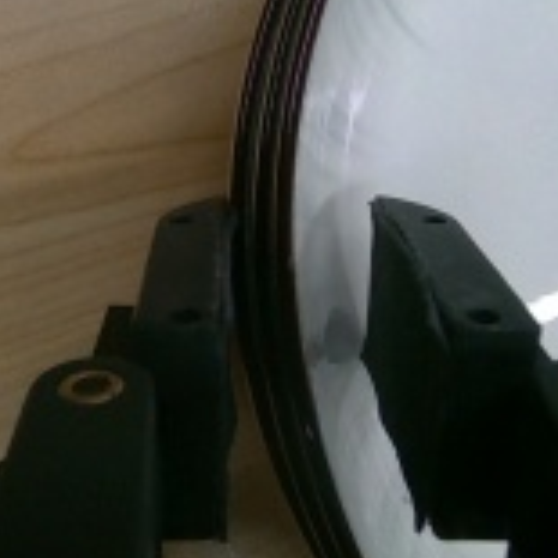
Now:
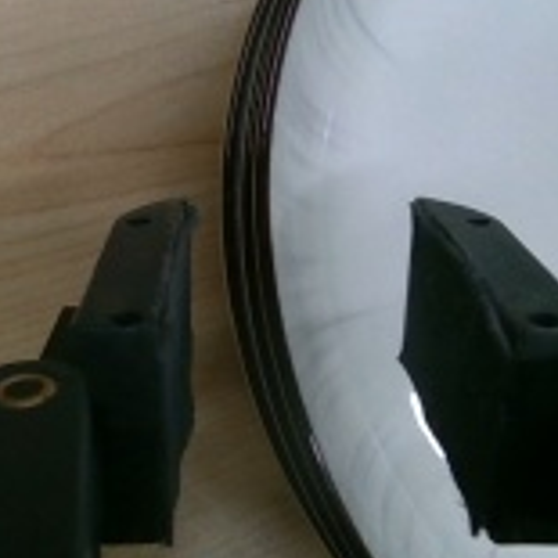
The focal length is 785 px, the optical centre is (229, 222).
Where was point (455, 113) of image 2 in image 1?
[489, 105]
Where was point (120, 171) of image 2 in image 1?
[110, 174]
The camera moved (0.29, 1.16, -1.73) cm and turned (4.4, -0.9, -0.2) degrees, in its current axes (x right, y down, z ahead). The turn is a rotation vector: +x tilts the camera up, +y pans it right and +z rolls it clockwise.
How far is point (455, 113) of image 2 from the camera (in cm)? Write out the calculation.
In image 1: (489, 105)
Lens distortion: small
With the camera's turn undone = (489, 105) rotated by (-4.4, 0.9, 0.2) degrees = (501, 167)
Shift in y = 167 - 113 = 54 px
Pixels from centre = 167 - 222 = -55 px
Depth = (focal length × move down - pixels from centre × move ahead) / shift = (785 × 1.16 - (-55) × (-1.73)) / 54 = (910.6 - 95.15) / 54 = 815.45 / 54 = 15.1 cm
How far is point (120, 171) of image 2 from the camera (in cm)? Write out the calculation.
In image 1: (110, 174)
Lens distortion: small
With the camera's turn undone = (110, 174) rotated by (-4.4, 0.9, 0.2) degrees = (123, 234)
Shift in y = 234 - 171 = 63 px
Pixels from centre = 234 - 222 = 12 px
Depth = (focal length × move down - pixels from centre × move ahead) / shift = (785 × 1.16 - 12 × (-1.73)) / 63 = (910.6 - (-20.76)) / 63 = 931.36 / 63 = 14.8 cm
